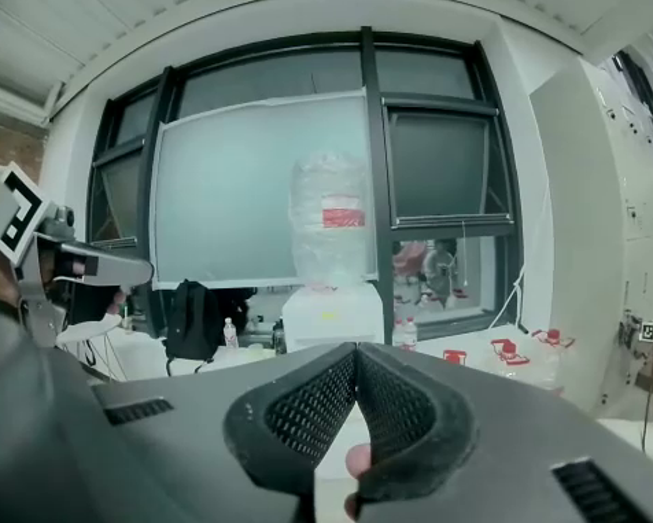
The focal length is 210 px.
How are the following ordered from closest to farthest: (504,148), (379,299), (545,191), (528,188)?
(379,299) < (545,191) < (528,188) < (504,148)

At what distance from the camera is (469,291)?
1.309 metres

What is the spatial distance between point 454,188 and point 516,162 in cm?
46.2

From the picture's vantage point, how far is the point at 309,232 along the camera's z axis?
24.61 inches

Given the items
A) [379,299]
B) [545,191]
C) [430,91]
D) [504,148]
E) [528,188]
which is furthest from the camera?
[430,91]

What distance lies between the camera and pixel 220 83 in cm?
127.8

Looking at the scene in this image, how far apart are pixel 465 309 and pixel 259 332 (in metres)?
1.474

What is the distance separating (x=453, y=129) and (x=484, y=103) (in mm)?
317

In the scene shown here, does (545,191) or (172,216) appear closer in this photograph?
(545,191)

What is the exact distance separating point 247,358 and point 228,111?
5.376 ft

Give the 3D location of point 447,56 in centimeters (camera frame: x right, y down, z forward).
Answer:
(93.4, -166.5, 102.9)

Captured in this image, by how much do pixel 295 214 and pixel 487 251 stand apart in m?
1.424

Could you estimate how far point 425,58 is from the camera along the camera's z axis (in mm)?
1058

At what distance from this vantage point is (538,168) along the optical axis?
0.731 meters

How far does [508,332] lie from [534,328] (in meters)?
0.168

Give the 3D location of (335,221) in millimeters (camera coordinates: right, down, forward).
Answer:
(25, -118, 608)

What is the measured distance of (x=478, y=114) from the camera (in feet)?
3.174

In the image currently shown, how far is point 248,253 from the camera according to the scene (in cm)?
130.8

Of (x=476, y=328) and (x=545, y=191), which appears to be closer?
(x=545, y=191)

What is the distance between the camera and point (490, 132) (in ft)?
3.336

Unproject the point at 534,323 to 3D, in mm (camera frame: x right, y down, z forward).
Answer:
(1233, 418, 873)

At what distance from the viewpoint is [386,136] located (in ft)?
3.459
